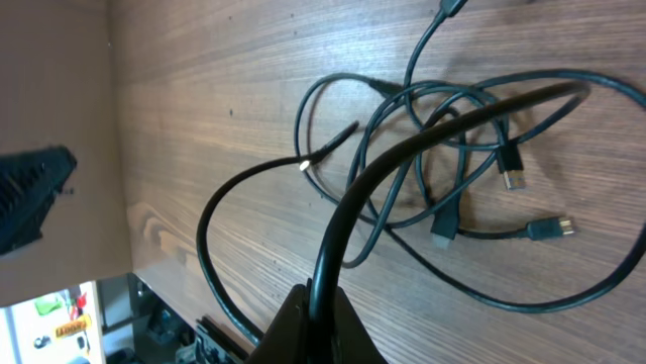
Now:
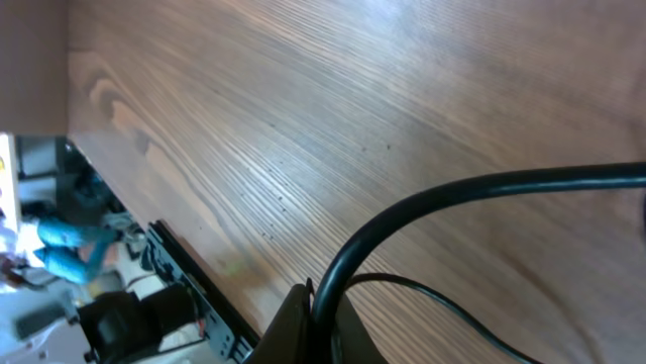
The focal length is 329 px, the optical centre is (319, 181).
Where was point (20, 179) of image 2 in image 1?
[104, 331]
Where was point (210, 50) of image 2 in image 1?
[209, 173]
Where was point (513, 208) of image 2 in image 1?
[400, 209]
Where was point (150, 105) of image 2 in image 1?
[182, 225]
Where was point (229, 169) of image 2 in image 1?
[239, 252]
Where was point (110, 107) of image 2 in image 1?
[158, 237]
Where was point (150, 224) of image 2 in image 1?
[198, 321]
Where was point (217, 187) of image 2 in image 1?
[235, 270]
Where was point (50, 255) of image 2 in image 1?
out of view
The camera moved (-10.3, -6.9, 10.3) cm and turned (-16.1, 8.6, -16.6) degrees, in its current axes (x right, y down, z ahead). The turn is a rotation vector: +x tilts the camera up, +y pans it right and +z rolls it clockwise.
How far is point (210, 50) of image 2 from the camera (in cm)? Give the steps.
In image 1: (209, 173)
Lens distortion: small
With the camera's turn undone = (209, 173) rotated by (16.1, -8.6, 16.6) degrees = (164, 31)
Disparity in x = 164 - 210 = -46 px
Pixels from centre = 164 - 319 = -155 px
Depth = (focal length * move right - pixels from centre * move ahead) / disparity = (329 * (-10.3) - (-155) * 10.3) / (-46) = (-3388.7 - (-1596.5)) / (-46) = -1792.2 / (-46) = 39.0 cm
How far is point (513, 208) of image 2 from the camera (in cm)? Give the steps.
In image 1: (400, 209)
Lens distortion: small
With the camera's turn undone = (400, 209) rotated by (16.1, -8.6, 16.6) degrees = (352, 132)
Disparity in x = 352 - 513 = -161 px
Pixels from centre = 352 - 319 = 33 px
Depth = (focal length * move right - pixels from centre * move ahead) / disparity = (329 * (-10.3) - 33 * 10.3) / (-161) = (-3388.7 - 339.9) / (-161) = -3728.6 / (-161) = 23.2 cm
